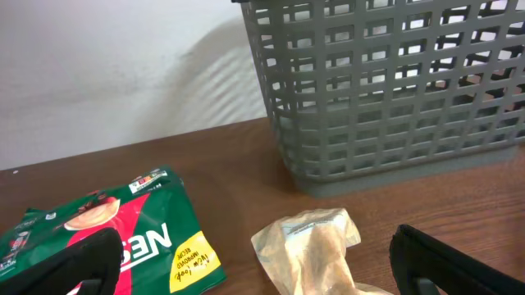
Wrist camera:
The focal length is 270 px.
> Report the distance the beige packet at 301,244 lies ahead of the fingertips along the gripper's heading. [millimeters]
Something like 113mm.
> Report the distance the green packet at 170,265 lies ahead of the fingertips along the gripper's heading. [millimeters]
Something like 114mm.
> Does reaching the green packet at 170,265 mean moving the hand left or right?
I'd say left.
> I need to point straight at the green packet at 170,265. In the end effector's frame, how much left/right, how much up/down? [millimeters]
The gripper should go 92mm left and 148mm down.
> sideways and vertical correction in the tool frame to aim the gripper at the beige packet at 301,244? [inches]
Move the gripper 1.4in right and 4.7in down.
